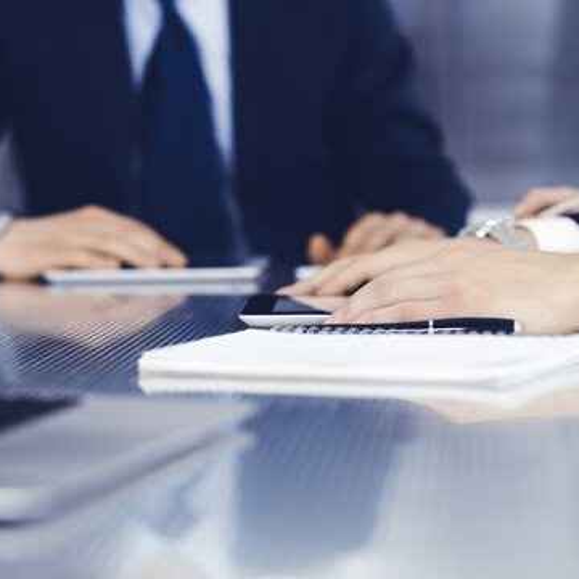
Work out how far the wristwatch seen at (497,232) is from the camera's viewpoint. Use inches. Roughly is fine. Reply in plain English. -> The wristwatch seen at (497,232) has a depth from the camera of 34 in.
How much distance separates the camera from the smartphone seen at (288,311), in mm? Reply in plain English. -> From the lens, the smartphone seen at (288,311) is about 711 mm away.
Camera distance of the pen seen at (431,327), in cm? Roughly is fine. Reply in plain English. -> The depth of the pen seen at (431,327) is 65 cm.
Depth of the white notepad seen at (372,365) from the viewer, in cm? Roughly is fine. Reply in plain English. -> Looking through the camera, the white notepad seen at (372,365) is about 57 cm away.
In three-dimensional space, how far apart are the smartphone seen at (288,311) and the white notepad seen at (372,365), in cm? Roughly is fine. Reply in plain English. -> Straight-line distance, the smartphone seen at (288,311) to the white notepad seen at (372,365): 15 cm.
